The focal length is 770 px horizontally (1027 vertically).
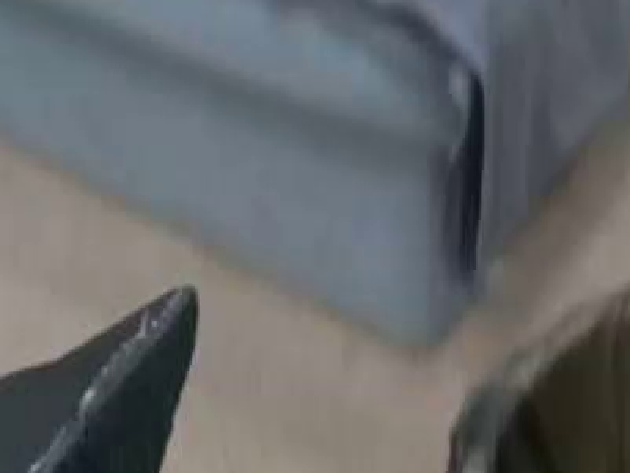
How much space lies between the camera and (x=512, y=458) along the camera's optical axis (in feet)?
0.961

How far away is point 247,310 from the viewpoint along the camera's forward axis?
0.735 meters

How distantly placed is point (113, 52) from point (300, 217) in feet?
0.684

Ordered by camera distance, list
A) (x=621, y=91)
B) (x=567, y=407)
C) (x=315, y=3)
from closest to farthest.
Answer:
(x=567, y=407) < (x=315, y=3) < (x=621, y=91)

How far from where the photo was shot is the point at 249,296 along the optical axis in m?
0.745

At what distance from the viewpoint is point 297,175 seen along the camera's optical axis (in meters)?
0.657

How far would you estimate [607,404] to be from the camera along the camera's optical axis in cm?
33.1

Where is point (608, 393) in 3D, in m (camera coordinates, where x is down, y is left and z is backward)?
(0.052, -0.131, -0.328)

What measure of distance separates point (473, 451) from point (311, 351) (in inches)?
16.55

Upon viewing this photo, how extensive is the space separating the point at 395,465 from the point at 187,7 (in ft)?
1.030

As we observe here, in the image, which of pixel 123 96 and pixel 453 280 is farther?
pixel 123 96

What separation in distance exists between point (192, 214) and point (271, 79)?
0.666 feet

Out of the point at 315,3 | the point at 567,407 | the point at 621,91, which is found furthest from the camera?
the point at 621,91

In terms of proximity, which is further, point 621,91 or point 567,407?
point 621,91

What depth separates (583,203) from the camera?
0.803 metres

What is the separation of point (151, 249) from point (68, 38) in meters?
0.164

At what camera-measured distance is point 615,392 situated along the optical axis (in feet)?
1.081

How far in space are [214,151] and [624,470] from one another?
44.9 cm

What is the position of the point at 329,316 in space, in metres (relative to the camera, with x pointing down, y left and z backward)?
(0.057, -0.016, -0.721)

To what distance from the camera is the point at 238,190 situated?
0.717 m

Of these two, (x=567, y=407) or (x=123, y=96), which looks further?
(x=123, y=96)

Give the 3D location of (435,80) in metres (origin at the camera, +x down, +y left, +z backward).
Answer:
(-0.075, -0.080, -0.501)

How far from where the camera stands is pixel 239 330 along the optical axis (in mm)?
718
